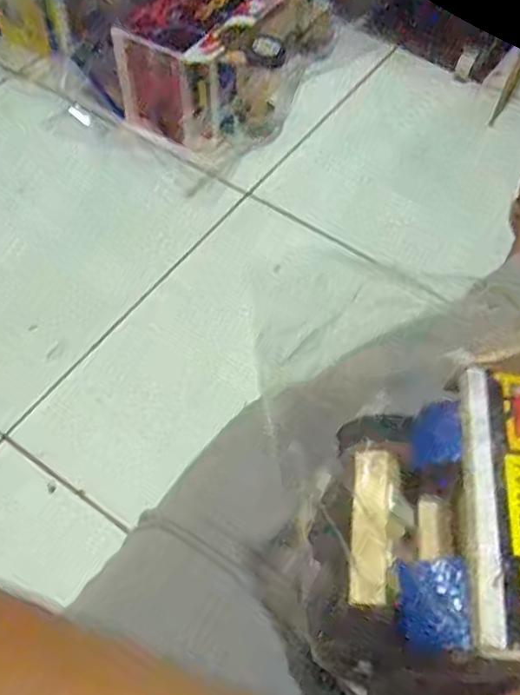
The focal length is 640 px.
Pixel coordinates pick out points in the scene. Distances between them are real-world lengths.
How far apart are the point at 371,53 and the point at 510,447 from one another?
82.9cm

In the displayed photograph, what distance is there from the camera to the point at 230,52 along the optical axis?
75.3 cm

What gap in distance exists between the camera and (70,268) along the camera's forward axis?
2.333 feet

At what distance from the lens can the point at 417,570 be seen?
10.83 inches

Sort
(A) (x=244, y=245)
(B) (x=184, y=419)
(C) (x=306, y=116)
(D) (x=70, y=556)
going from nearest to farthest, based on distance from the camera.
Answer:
(D) (x=70, y=556)
(B) (x=184, y=419)
(A) (x=244, y=245)
(C) (x=306, y=116)

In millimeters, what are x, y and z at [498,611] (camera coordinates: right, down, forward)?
(92, 101, 249)

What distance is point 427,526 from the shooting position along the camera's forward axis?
32.9 cm

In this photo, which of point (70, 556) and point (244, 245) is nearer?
point (70, 556)

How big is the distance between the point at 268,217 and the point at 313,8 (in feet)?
1.031

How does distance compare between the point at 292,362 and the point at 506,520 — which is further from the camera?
the point at 292,362

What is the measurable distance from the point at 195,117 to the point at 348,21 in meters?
0.329

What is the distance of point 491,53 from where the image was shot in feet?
2.955

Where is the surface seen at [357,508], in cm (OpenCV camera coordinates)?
(4.8, 8.0, 32.0)

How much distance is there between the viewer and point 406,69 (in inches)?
37.09

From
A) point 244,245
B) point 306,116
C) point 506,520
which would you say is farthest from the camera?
point 306,116

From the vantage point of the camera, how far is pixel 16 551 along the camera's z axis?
0.549 metres

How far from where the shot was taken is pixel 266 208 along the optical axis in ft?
2.547

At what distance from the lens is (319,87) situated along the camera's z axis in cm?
89.7

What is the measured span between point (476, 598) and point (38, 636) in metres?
0.167

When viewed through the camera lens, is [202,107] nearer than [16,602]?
No

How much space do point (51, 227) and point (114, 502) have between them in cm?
33.7

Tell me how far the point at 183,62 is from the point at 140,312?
1.006 feet

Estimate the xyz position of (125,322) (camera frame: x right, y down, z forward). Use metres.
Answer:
(-0.143, -0.026, 0.677)
